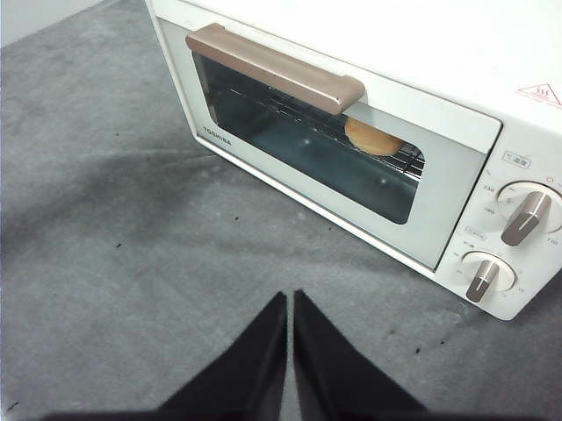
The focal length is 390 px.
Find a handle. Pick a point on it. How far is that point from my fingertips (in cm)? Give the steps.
Where the fingertips would meet: at (291, 304), depth: about 12.3 cm
Handle: at (328, 91), depth: about 23.1 cm
Ahead = object depth - fingertip depth = 23.1 - 12.3 = 10.8 cm
Right of the fingertips: about 2.3 cm
Down from the fingertips: about -9.8 cm
Distance = sqrt(ahead^2 + right^2 + down^2) = sqrt(10.8^2 + 2.3^2 + (-9.8)^2) = 14.8 cm
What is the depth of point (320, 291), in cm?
36.1
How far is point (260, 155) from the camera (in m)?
0.404
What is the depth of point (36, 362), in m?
0.337
